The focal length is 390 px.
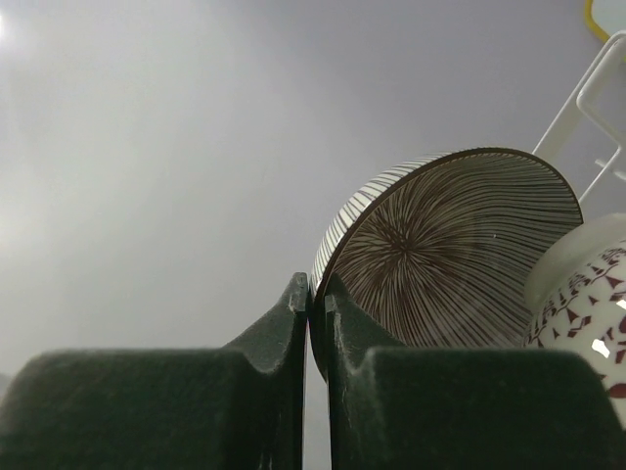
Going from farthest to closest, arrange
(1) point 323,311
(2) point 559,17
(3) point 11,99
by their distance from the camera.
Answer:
(3) point 11,99 → (2) point 559,17 → (1) point 323,311

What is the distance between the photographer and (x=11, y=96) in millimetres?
568

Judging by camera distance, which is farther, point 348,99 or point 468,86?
point 348,99

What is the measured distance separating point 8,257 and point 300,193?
21.15 inches

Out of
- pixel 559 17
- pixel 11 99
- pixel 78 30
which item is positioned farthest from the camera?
pixel 11 99

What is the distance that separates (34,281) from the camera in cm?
62.5

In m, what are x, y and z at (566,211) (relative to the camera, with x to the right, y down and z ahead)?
(0.102, -0.012, 0.157)

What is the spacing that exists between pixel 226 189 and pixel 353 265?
349 millimetres

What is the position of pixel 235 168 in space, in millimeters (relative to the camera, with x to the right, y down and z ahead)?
(-104, -88, 474)

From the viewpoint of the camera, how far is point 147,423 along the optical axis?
3.1 centimetres

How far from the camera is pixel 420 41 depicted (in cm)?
38.2

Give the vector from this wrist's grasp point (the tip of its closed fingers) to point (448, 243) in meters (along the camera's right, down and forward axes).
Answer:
(0.062, -0.014, 0.031)

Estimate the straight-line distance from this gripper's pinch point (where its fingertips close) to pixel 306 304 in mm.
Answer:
36

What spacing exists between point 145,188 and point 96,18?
226 mm

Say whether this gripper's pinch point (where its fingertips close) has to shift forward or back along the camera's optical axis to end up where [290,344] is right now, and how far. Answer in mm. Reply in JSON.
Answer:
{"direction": "back", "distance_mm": 69}

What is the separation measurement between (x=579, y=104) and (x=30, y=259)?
0.74m

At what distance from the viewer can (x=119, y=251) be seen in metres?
0.55

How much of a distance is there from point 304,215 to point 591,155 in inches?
11.61

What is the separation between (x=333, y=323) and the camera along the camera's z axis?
0.10m

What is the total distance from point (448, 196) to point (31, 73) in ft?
2.11

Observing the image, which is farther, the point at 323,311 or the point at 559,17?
the point at 559,17

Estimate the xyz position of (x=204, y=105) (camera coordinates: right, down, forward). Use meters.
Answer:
(-0.141, -0.166, 0.470)

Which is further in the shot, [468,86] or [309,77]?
[309,77]

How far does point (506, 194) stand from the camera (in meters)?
0.16

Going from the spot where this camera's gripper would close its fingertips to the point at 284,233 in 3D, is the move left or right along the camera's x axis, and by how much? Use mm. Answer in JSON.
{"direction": "left", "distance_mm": 42}

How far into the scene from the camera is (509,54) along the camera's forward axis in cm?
36.0

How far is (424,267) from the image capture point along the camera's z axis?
0.18 meters
